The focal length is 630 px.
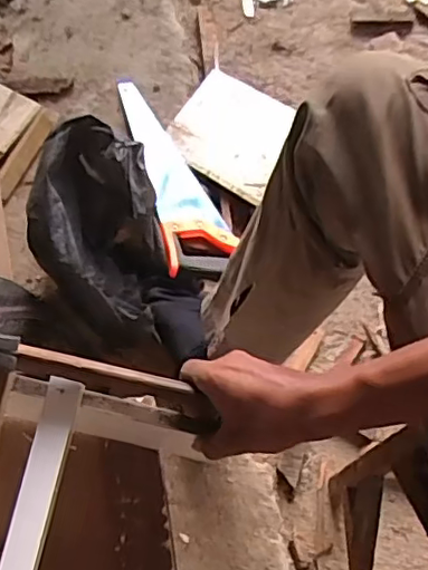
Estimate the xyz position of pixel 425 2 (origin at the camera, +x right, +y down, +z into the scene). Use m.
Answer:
(0.363, -0.480, 1.315)

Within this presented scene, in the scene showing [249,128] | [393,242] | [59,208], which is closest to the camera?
[393,242]

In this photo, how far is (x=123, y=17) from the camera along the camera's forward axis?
4.091 ft

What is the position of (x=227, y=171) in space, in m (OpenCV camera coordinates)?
(0.015, -0.173, 1.103)

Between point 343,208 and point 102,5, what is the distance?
87.7 centimetres

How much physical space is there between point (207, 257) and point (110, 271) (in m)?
0.16

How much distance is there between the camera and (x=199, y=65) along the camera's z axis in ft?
4.06

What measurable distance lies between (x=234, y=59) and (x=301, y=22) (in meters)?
0.14

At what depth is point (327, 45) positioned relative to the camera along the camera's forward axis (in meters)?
1.28

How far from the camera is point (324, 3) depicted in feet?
4.28

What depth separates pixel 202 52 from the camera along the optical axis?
125.3cm

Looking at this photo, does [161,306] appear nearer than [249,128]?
Yes

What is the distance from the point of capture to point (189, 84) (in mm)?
1195

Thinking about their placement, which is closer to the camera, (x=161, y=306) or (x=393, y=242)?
(x=393, y=242)

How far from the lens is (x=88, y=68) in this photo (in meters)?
1.20

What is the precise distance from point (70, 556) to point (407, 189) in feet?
1.52

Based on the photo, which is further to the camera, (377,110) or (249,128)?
(249,128)

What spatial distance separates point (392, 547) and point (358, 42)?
34.54 inches

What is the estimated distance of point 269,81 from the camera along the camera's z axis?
122.9 centimetres

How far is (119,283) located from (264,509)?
0.38 m

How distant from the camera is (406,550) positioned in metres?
0.87

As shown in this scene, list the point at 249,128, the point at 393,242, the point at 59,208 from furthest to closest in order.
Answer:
the point at 249,128 → the point at 59,208 → the point at 393,242

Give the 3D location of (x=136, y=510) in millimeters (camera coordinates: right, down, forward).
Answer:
(-83, 242, 640)
